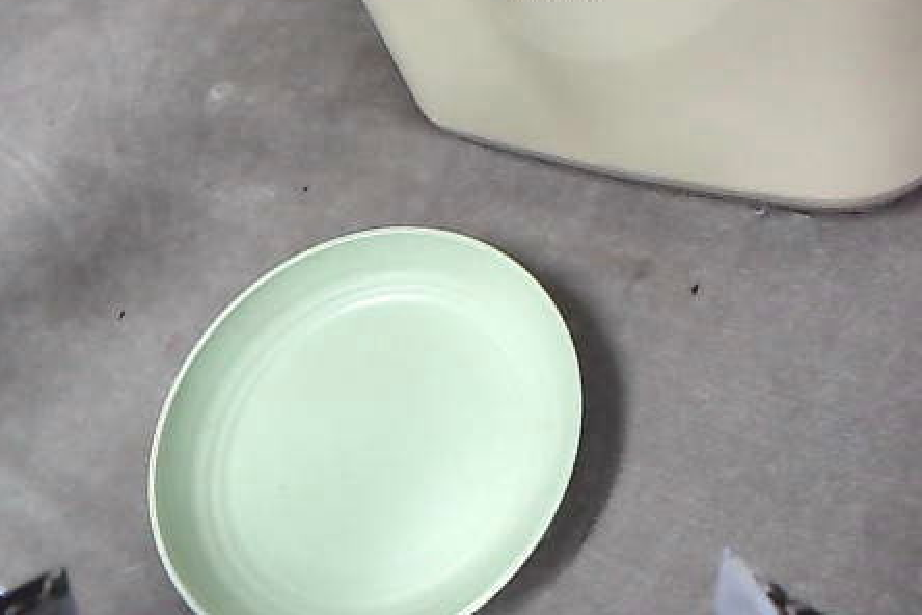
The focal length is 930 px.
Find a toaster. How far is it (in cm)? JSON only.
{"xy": [802, 63], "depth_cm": 30.4}
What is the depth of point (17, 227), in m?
0.570
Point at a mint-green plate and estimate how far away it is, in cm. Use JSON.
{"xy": [370, 429], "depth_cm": 41.0}
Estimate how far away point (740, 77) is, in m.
0.321
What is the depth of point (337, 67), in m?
0.525
